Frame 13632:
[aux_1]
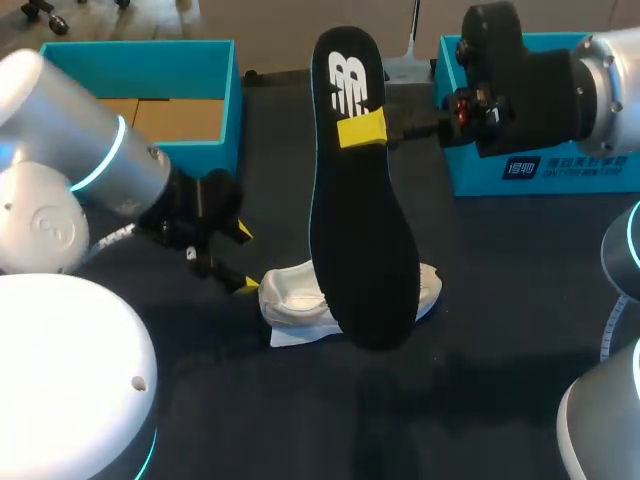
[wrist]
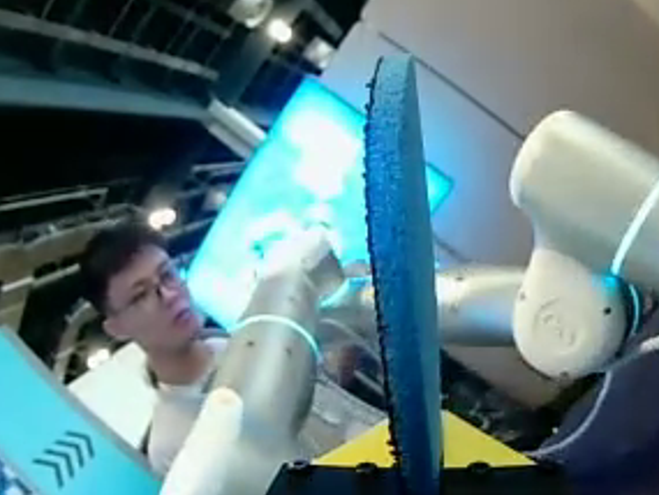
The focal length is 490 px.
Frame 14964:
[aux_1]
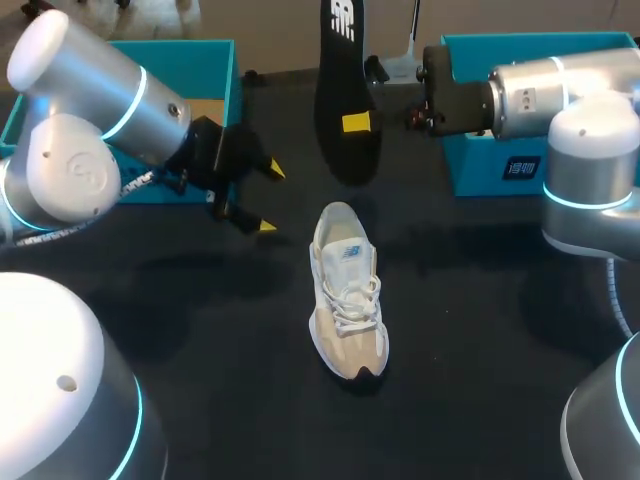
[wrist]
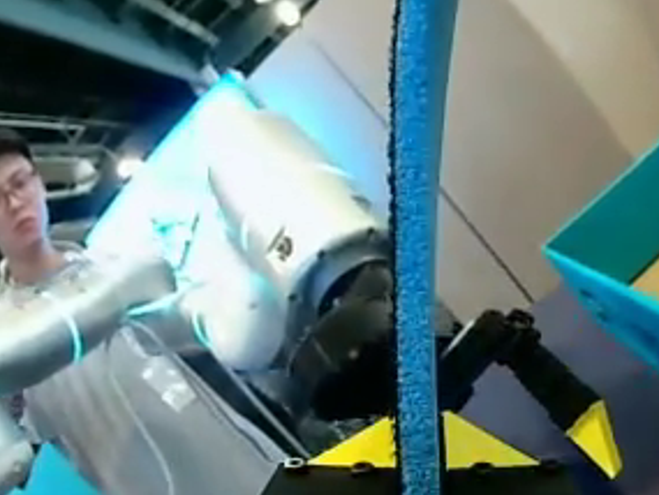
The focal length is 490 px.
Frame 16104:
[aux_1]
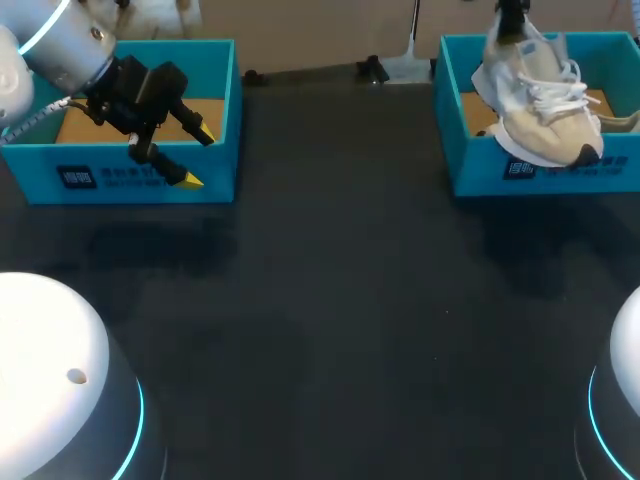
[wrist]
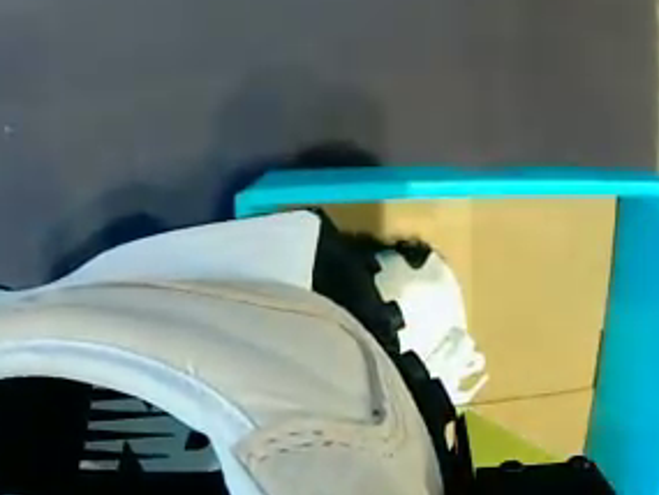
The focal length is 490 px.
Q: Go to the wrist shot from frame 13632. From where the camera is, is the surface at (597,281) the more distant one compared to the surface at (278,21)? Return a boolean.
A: false
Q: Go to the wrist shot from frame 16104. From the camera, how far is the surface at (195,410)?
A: The distance from the camera to the surface at (195,410) is 0.08 metres.
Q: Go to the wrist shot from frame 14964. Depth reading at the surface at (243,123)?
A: The estimated depth of the surface at (243,123) from the camera is 0.41 metres.
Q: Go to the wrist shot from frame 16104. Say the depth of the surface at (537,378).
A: The camera sees the surface at (537,378) at a depth of 0.41 metres.
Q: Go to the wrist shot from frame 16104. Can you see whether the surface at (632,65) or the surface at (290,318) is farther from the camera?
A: Given the surface at (632,65) and the surface at (290,318), the farther one from the lens is the surface at (632,65).
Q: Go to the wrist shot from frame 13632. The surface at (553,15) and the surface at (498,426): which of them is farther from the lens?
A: Given the surface at (553,15) and the surface at (498,426), the farther one from the lens is the surface at (498,426).
